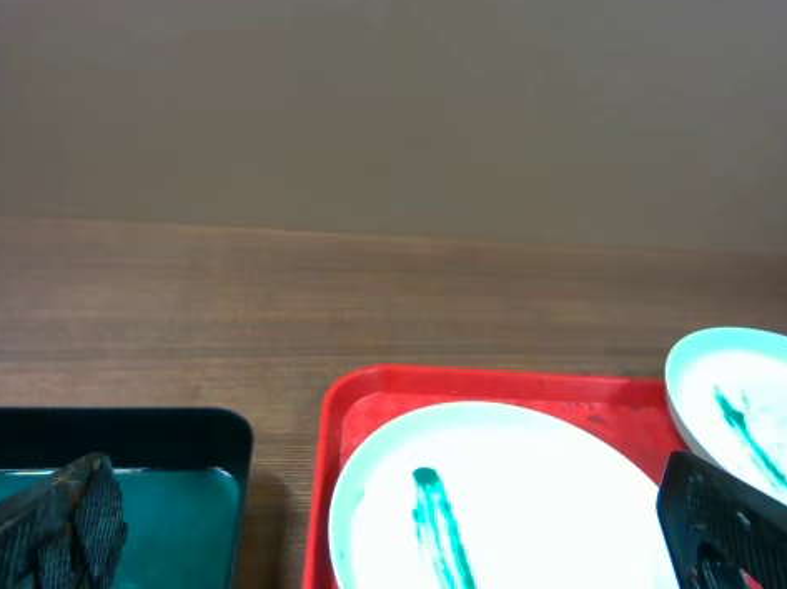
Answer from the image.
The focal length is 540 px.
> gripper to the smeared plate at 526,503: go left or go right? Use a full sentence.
Relative to my fingers, the smeared plate at 526,503 is on my right.
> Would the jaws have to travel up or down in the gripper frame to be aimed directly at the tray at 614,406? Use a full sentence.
To aim directly at the tray at 614,406, the end effector must shift, in its own frame, down.
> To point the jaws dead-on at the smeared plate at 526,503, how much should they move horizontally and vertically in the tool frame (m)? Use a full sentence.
Aligning the claw with the smeared plate at 526,503 in the gripper frame takes 0.077 m right and 0.173 m down.
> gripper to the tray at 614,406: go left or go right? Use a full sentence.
Relative to my fingers, the tray at 614,406 is on my right.
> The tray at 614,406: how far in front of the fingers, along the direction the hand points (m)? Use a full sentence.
To be level with the tray at 614,406, the gripper must still advance 0.243 m.
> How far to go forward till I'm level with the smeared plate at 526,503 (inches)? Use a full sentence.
In the pointing direction, the distance still to close between the jaws and the smeared plate at 526,503 is 6.0 in.
